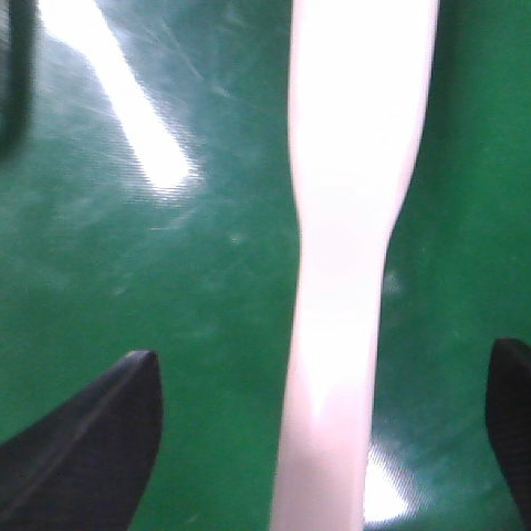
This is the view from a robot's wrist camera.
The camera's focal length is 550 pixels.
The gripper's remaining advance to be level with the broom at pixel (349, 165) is 4.2 centimeters.
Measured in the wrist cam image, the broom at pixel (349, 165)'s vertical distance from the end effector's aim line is 3.9 centimeters up.
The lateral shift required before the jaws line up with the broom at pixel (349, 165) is 0.8 centimeters to the right.
